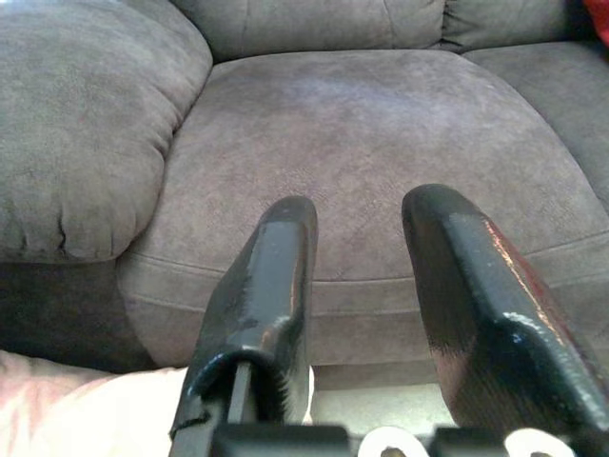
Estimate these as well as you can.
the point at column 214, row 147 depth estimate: 429 mm
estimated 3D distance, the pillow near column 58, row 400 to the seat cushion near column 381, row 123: 445 mm
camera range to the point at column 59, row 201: 280 mm
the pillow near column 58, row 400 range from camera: 376 mm
